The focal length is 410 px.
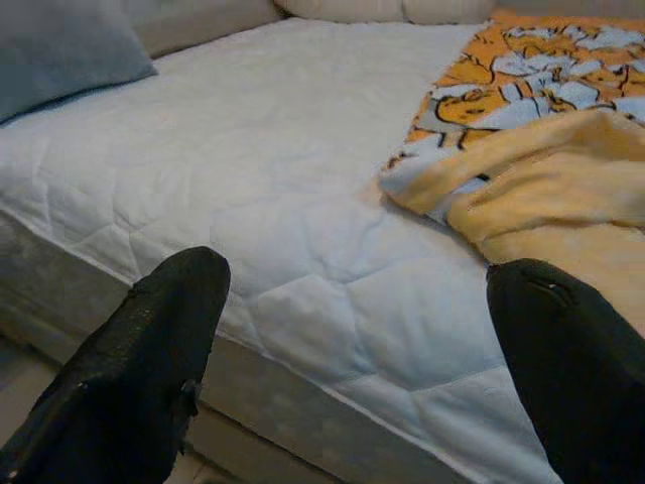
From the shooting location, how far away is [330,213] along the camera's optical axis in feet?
1.509

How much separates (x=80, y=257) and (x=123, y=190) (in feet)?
0.359

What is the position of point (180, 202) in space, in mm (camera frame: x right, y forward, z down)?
(-179, 510, -52)

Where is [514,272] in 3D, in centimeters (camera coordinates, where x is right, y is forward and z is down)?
(4.0, 8.7, 0.6)

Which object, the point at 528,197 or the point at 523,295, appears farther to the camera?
the point at 528,197

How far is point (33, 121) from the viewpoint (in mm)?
725

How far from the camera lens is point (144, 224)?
50.5 centimetres

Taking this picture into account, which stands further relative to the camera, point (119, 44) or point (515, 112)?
point (119, 44)

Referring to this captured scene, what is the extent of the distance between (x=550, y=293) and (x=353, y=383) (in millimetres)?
340

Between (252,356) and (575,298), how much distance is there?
414 mm

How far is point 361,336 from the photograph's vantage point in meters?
0.386

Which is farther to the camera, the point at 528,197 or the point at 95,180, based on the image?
the point at 95,180

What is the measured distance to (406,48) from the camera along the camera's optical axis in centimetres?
100.7

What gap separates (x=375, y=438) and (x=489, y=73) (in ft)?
2.308

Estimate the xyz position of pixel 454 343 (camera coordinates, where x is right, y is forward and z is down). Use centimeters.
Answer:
(10.9, 35.3, 8.4)

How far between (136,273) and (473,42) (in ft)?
3.027

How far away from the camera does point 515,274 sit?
0.283 feet

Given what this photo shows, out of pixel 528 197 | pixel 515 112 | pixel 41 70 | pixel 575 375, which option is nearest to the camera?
pixel 575 375

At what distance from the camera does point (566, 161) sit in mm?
372

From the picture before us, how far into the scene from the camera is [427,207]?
0.412 meters

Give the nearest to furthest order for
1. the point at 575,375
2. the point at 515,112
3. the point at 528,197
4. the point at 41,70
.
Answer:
1. the point at 575,375
2. the point at 528,197
3. the point at 515,112
4. the point at 41,70

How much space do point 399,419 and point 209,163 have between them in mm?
403

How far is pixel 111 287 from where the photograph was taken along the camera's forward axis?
547mm
